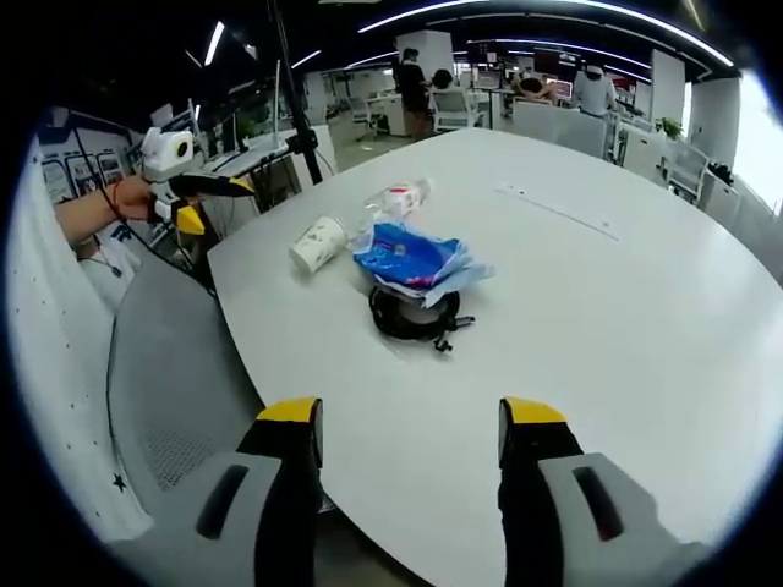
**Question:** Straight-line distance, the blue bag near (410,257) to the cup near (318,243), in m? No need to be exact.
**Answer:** About 0.14 m

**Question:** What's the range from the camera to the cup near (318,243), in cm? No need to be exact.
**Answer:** About 37 cm

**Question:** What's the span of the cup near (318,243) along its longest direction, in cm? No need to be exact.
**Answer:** About 9 cm

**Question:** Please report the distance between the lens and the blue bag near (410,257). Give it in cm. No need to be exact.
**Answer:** About 32 cm

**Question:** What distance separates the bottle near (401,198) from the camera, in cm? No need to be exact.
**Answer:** About 44 cm

